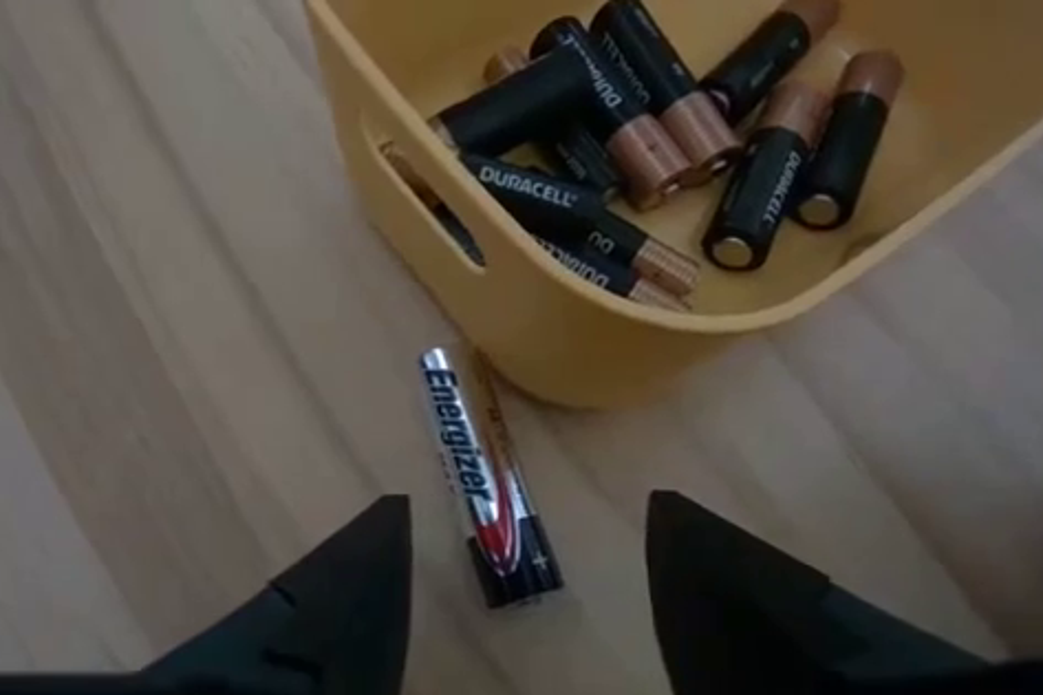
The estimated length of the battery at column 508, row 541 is 5 centimetres.
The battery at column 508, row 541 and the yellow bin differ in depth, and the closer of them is the battery.
